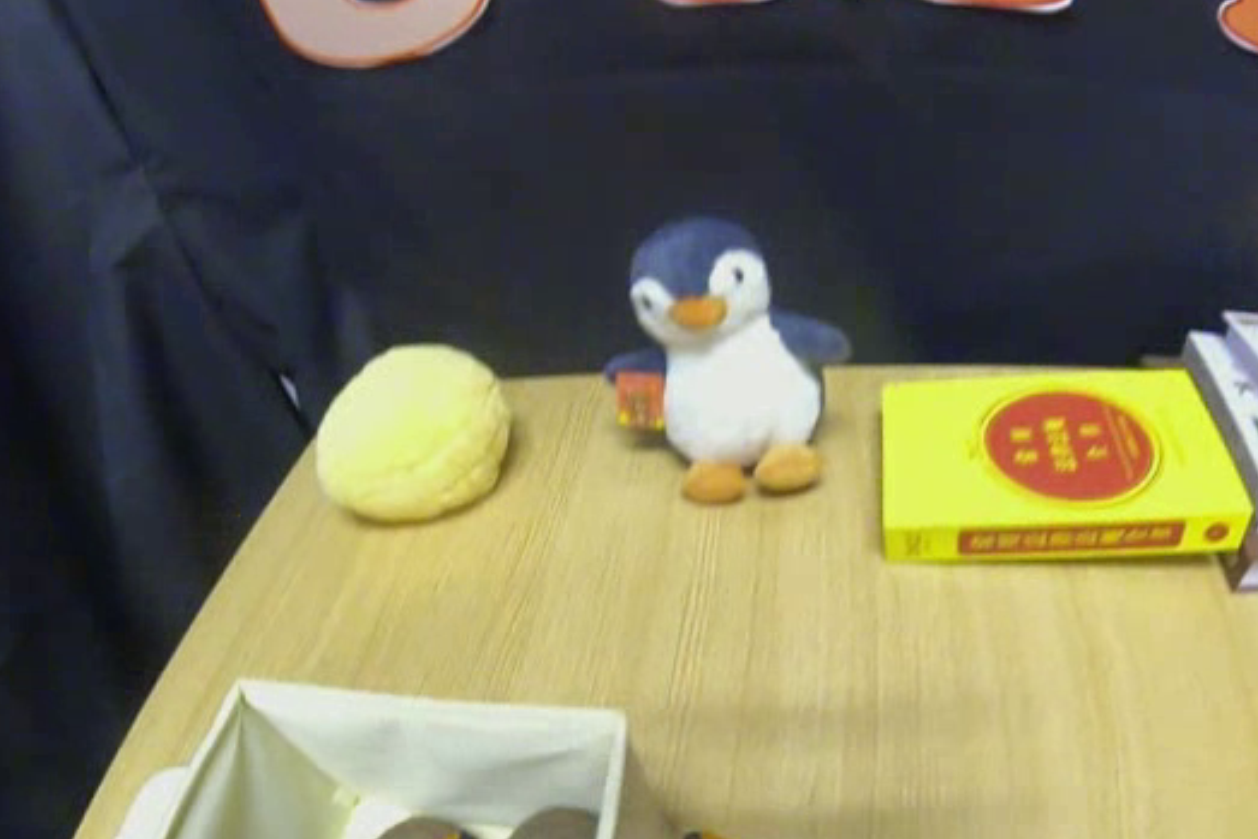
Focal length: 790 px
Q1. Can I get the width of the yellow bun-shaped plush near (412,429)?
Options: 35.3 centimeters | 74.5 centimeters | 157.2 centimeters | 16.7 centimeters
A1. 16.7 centimeters

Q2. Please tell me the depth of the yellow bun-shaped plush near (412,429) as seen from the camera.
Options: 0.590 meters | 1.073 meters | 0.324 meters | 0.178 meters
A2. 0.590 meters

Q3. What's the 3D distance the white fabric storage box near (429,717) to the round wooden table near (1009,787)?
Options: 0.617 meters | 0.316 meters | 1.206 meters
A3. 0.316 meters

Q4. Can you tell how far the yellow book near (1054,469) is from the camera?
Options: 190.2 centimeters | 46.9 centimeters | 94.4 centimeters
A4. 46.9 centimeters

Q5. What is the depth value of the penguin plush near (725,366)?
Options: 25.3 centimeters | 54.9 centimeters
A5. 54.9 centimeters

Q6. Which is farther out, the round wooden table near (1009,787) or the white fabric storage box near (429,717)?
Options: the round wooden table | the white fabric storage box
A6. the round wooden table

